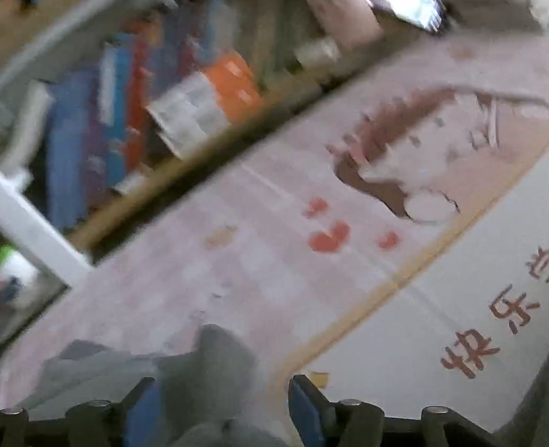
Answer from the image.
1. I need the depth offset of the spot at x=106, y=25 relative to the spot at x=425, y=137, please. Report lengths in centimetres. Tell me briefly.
20.1 centimeters.
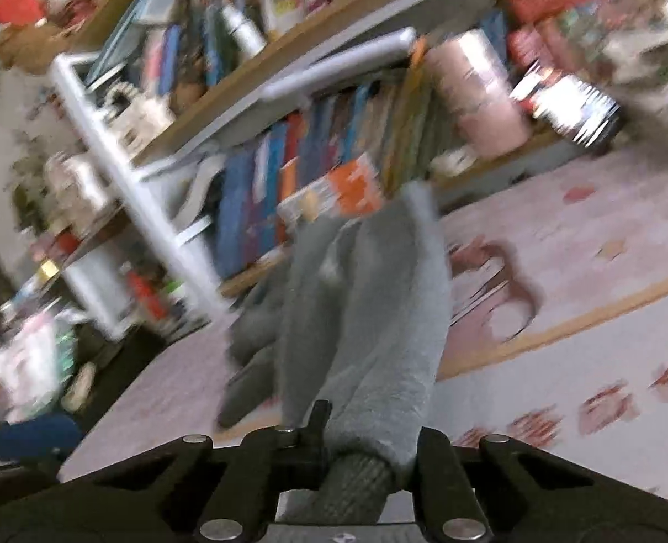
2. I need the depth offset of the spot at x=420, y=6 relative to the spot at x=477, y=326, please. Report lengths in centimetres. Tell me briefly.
28.7 centimeters.
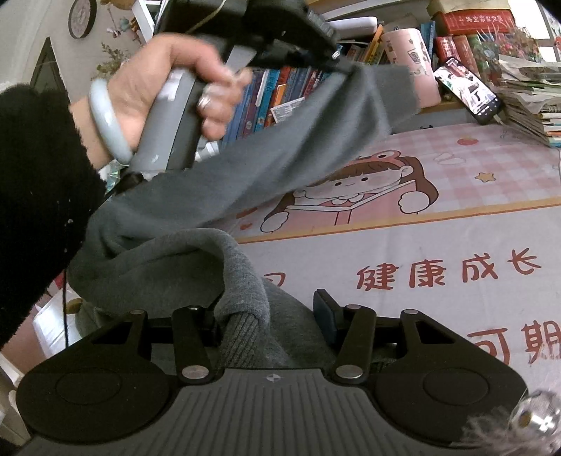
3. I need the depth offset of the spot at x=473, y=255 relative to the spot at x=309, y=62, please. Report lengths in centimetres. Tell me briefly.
-5.3 centimeters.
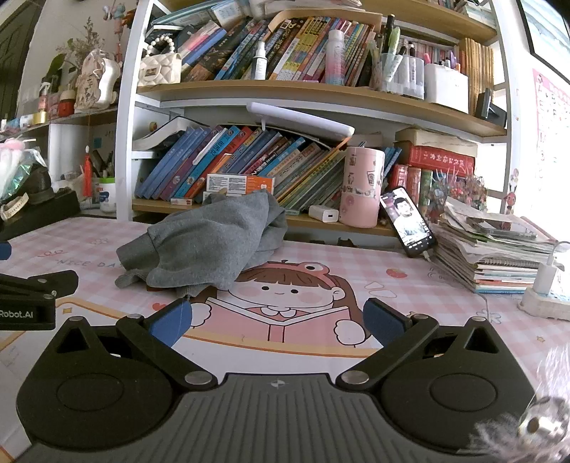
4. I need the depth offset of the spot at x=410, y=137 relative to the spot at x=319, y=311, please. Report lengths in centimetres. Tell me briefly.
26.5 centimeters.
